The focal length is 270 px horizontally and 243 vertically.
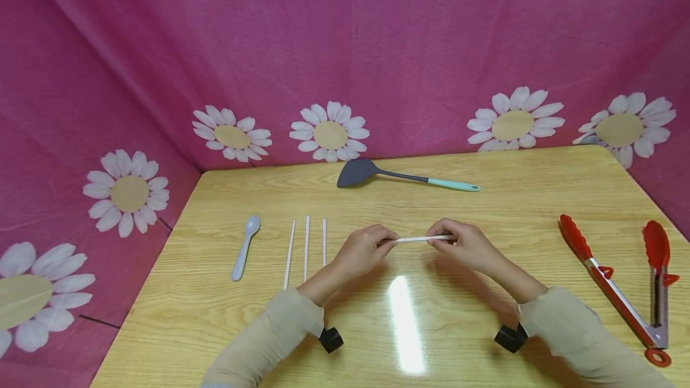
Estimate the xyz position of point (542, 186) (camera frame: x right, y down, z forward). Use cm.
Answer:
(41.8, -1.8, 55.7)

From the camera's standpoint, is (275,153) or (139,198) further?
(275,153)

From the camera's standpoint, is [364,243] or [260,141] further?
[260,141]

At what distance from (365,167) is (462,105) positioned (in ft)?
0.83

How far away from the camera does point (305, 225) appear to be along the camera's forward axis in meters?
0.59

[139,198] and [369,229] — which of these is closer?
[369,229]

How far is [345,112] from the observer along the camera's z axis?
0.58 meters

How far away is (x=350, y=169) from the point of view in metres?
0.66

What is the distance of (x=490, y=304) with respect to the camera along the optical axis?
434 millimetres

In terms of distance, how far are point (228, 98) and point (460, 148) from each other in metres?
0.53

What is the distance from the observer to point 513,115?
566 millimetres

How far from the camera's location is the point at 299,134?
2.079 ft

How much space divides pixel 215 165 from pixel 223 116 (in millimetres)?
210

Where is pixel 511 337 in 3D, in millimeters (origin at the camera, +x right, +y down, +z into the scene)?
(210, 195, 331)

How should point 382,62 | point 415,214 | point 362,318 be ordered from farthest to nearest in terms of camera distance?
point 415,214 → point 382,62 → point 362,318

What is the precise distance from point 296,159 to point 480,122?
440 millimetres

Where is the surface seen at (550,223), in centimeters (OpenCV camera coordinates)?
(39.3, 6.2, 50.6)

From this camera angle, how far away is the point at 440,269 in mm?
484

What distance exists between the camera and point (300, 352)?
0.43 m

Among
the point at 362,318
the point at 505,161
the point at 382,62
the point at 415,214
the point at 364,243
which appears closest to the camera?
the point at 364,243

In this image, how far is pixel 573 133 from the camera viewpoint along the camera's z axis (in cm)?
58.1

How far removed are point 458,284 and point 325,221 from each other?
0.29 metres

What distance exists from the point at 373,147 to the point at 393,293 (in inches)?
14.26
